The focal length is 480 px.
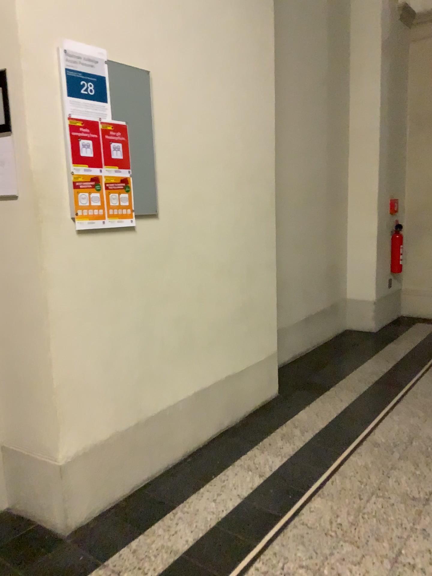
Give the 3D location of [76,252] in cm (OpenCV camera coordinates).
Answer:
(-53, -11, 184)

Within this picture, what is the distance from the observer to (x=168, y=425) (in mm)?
2350

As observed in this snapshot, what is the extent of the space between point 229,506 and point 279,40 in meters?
3.05

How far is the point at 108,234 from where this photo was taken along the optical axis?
1.96 m

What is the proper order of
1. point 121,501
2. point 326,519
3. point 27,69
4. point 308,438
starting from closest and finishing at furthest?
point 27,69 < point 326,519 < point 121,501 < point 308,438

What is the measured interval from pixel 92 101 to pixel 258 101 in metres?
1.27

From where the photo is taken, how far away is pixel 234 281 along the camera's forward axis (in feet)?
8.95

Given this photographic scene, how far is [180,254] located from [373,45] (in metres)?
3.14

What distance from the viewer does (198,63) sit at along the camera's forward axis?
2332 mm

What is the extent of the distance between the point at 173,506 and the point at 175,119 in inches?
67.9

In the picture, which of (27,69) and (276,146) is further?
(276,146)

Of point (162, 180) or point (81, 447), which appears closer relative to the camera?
point (81, 447)

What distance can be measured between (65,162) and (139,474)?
4.66 feet

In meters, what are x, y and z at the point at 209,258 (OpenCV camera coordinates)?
(-0.03, -0.12, 2.53)

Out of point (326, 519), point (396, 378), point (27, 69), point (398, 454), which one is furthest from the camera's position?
point (396, 378)

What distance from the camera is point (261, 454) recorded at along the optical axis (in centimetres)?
240

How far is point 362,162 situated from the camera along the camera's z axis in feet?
14.4

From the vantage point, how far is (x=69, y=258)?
71.0 inches

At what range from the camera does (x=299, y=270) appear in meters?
3.91

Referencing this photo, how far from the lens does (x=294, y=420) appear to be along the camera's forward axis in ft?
9.05

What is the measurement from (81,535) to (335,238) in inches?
132

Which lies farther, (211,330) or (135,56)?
(211,330)

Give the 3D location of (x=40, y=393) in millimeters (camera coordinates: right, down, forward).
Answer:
(-675, 433, 1839)
